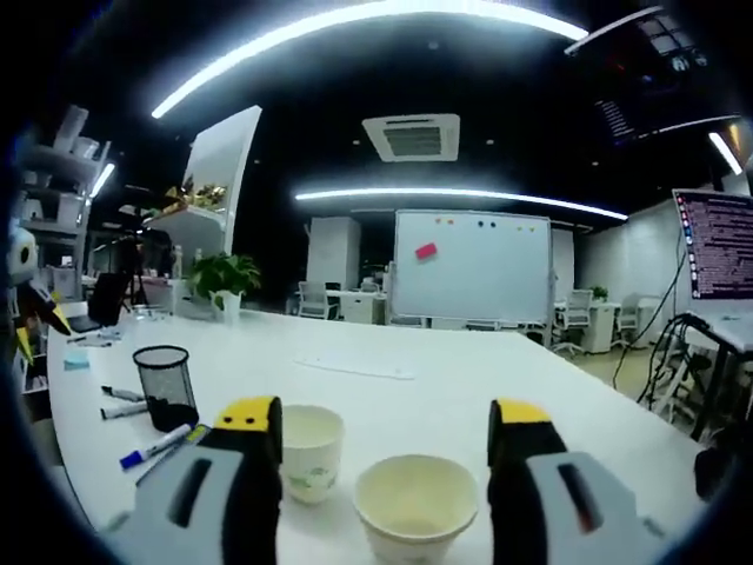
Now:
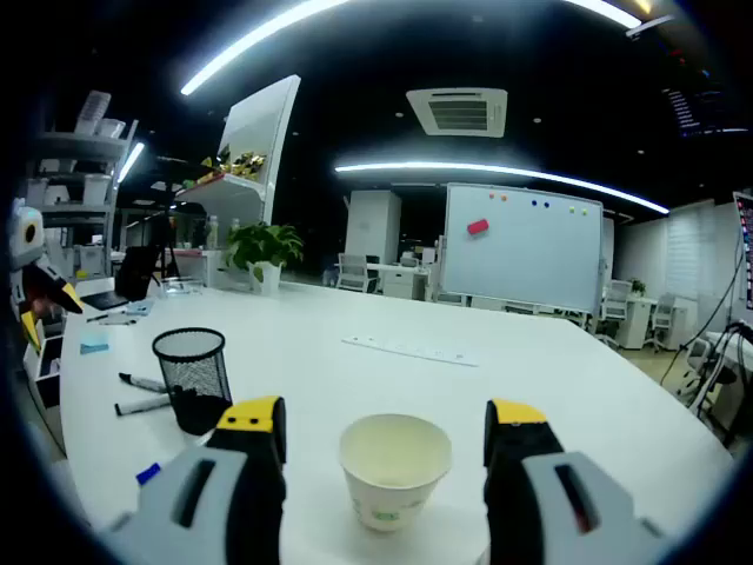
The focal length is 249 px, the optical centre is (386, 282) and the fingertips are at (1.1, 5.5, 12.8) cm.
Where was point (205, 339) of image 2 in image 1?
[176, 354]
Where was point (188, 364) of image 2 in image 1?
[163, 372]
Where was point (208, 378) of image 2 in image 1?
[177, 390]
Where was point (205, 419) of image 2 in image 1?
[176, 423]
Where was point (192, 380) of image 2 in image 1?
[164, 392]
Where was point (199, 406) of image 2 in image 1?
[172, 412]
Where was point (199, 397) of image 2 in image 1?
[170, 405]
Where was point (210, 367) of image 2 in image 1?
[178, 381]
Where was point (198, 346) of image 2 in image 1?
[172, 358]
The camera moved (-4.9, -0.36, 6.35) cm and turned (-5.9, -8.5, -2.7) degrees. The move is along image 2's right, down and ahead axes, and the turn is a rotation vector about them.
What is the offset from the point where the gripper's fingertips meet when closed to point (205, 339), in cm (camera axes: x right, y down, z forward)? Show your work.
In image 1: (176, 354)
Lens distortion: too large to triangulate
Depth: about 22.6 cm
Right of the camera: about -21.1 cm
Down from the camera: about 6.6 cm
From the fingertips = (right, down, depth) - fingertips = (-21.1, 6.6, 22.6) - (1.1, 5.5, 12.8) = (-22.2, 1.1, 9.8) cm
If I closed now, would that point be between the fingertips? no
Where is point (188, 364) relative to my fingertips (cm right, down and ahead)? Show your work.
In image 1: (163, 372)
Lens distortion: too large to triangulate
Depth: about 16.1 cm
Right of the camera: about -17.8 cm
Down from the camera: about 7.3 cm
From the fingertips = (right, down, depth) - fingertips = (-17.8, 7.3, 16.1) - (1.1, 5.5, 12.8) = (-18.9, 1.8, 3.3) cm
If I closed now, would that point be between the fingertips? no
